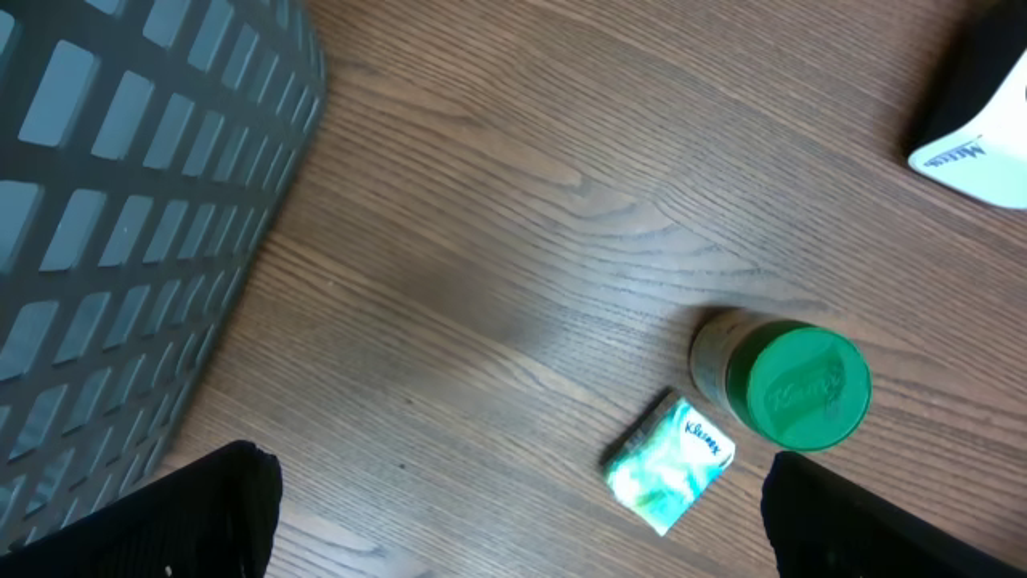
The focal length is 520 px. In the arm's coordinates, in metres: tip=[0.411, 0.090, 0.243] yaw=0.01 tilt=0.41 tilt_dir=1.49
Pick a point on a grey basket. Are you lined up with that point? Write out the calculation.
Grey basket: pixel (130, 209)
Where the gripper would land: (499, 323)
Gap right in the picture ≈ -0.124 m
Gap up in the picture ≈ 0.055 m
Picture right, in the arm's axes = (cos(yaw), sin(yaw)) = (cos(0.01), sin(0.01)) = (1.000, 0.010)
Picture up, in the arm's axes = (-sin(yaw), cos(yaw)) = (-0.010, 1.000)
Move = gap right × picture right + gap up × picture up = -0.124 × (1.000, 0.010) + 0.055 × (-0.010, 1.000) = (-0.125, 0.054) m
New position = tip + move = (0.411, 0.090) + (-0.125, 0.054) = (0.286, 0.144) m
Distance to move = √((-0.125)² + 0.054²) = 0.136 m
Lined up (within 0.02 m)? 0.136 ≥ 0.02, so no
